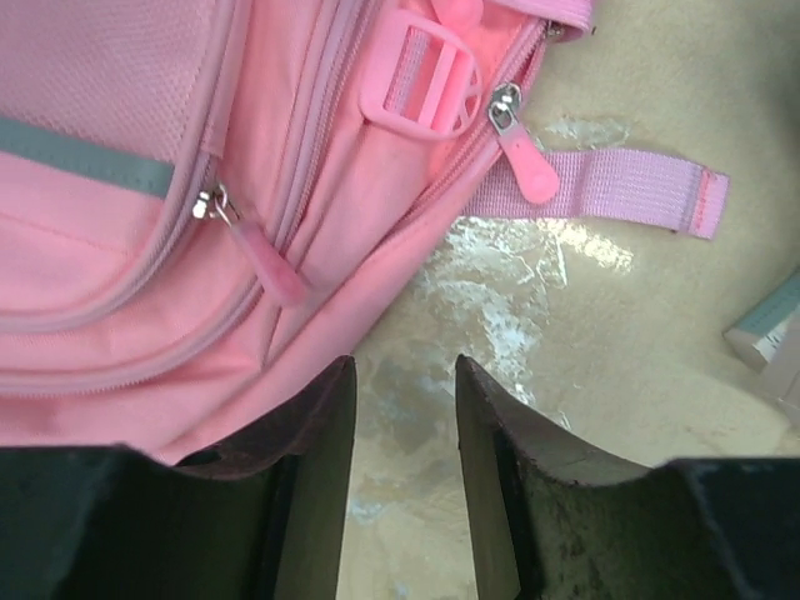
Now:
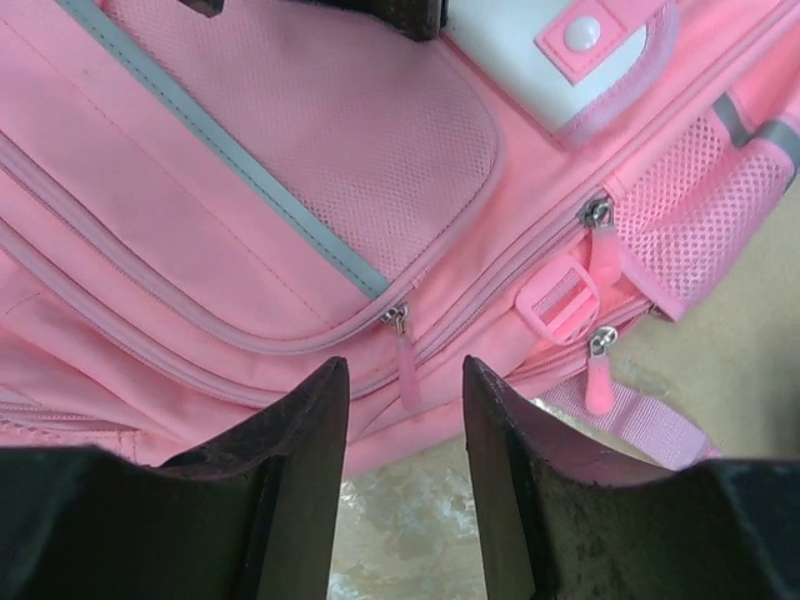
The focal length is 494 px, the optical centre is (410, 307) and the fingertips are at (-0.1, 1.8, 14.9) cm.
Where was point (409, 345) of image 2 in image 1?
[256, 231]
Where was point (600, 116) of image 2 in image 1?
out of view
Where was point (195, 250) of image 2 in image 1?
out of view
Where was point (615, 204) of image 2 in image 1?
out of view
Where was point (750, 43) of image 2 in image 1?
out of view
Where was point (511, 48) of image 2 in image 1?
out of view
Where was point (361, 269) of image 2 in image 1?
[128, 164]
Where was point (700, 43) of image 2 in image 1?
out of view
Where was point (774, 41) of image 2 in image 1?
out of view
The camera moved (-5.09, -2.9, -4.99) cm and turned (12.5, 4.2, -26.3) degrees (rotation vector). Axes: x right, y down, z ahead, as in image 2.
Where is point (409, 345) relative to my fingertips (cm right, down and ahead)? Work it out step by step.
Match in image 1: (256, 231)
Lens distortion: small
Without the rotation = (256, 231) rotated by (-12.5, -4.2, 26.3) degrees = (247, 267)
Shift in x = 247 − 409 = -162 px
Pixels from centre = 247 − 410 = -163 px
Depth = (focal length × move right − pixels from centre × move ahead) ÷ shift = (494 × (-5.09) − (-163) × (-4.99)) ÷ (-162) = (-2514.46 − 813.37) ÷ (-162) = -3327.83 ÷ (-162) = 20.5 cm
Right of the camera = (x − centre x) × depth ÷ focal length = (409 − 410) × 20.5 ÷ 494 = 0.0 cm
Down from the camera = (y − centre y) × depth ÷ focal length = (345 − 307) × 20.5 ÷ 494 = 1.6 cm
From the fingertips = (right, down, depth) − fingertips = (0.0, 1.6, 20.5) − (-0.1, 1.8, 14.9) = (0.1, -0.2, 5.6) cm
If I closed now, would that point be between the fingertips? no
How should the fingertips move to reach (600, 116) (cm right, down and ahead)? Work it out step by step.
Match in image 1: out of view, so can't triangulate
Depth by eye ≈ 19.1 cm
Right of the camera ≈ 7.5 cm
Down from the camera ≈ -7.5 cm
From the fingertips = (right, down, depth) − fingertips = (7.5, -7.5, 19.1) − (-0.1, 1.8, 14.9) = (7.6, -9.3, 4.2) cm
If I closed now, would that point be between the fingertips? no
